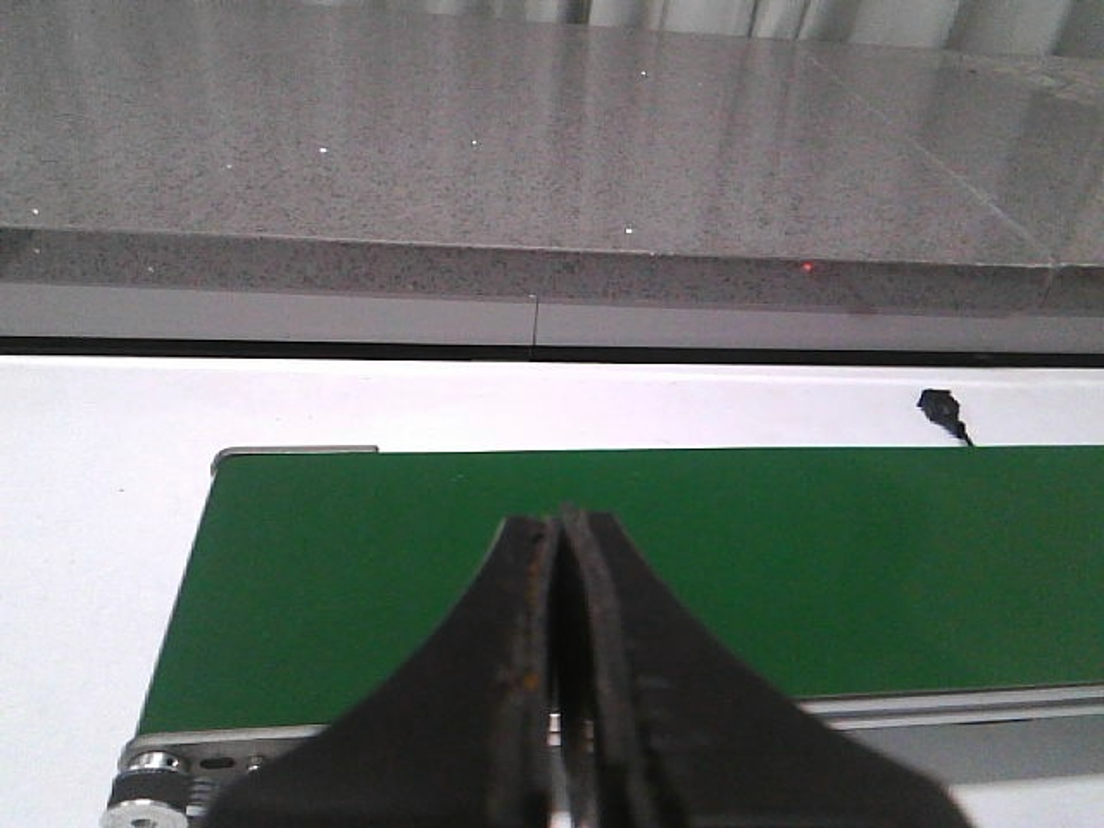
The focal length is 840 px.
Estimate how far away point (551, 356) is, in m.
0.639
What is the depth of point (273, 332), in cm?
60.4
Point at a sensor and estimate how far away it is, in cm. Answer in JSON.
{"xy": [940, 407], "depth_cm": 61.0}
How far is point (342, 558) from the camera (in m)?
0.375
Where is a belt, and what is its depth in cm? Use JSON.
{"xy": [518, 570], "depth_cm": 10.2}
